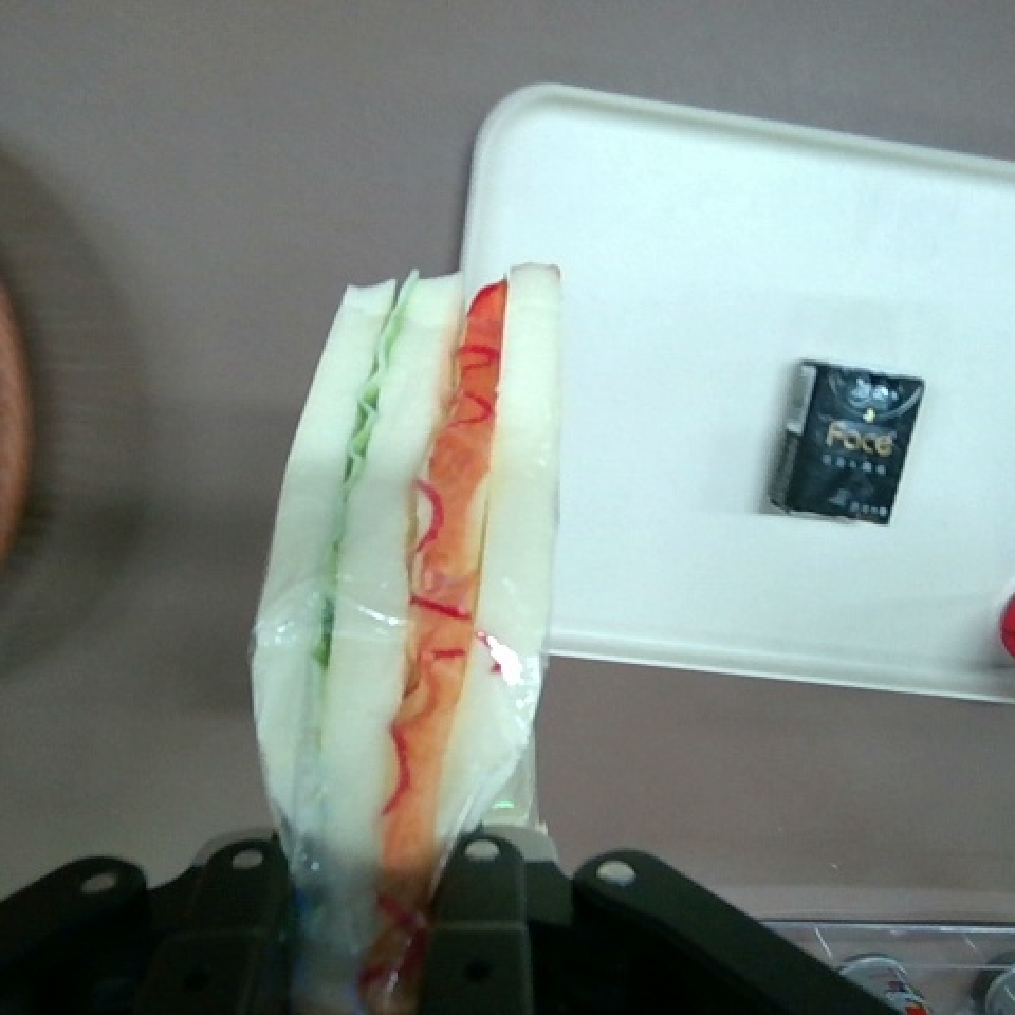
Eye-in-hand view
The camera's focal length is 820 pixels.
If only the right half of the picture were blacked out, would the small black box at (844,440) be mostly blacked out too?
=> Yes
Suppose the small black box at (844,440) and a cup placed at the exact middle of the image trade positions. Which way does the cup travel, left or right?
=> Right
